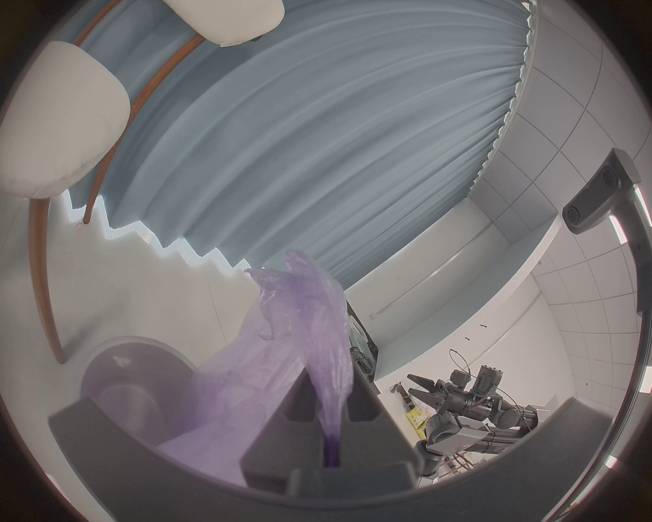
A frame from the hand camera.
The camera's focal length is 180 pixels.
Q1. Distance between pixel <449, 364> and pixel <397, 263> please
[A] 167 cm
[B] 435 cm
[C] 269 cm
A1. A

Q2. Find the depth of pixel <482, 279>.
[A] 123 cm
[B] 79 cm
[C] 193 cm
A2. C

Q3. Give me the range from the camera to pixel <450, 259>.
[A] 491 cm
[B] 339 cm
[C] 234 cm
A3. C

